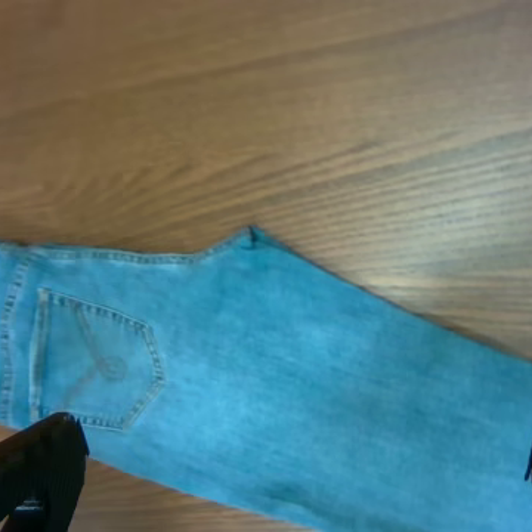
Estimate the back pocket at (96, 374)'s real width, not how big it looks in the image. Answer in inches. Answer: The width across the back pocket at (96, 374) works out to 5 inches.
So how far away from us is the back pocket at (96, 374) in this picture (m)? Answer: Measured from the camera, the back pocket at (96, 374) is 0.49 meters away.
